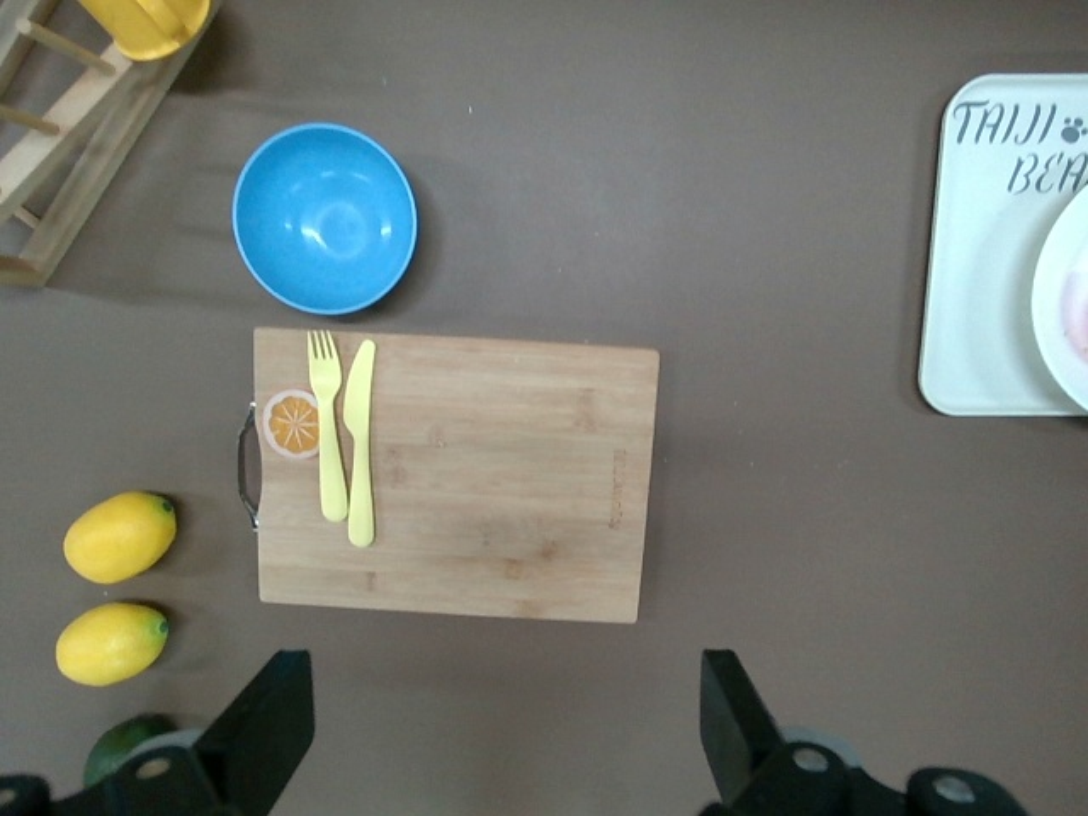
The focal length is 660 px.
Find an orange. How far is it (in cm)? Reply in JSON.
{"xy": [293, 408], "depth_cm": 53.8}
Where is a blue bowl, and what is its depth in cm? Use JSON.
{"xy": [323, 199], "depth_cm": 51.0}
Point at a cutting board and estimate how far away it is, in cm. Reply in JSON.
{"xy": [512, 446], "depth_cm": 54.6}
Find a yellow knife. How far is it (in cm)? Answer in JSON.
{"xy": [361, 378], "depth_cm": 53.4}
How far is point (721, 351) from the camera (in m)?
0.547
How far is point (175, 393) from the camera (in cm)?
55.2
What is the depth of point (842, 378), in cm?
55.1
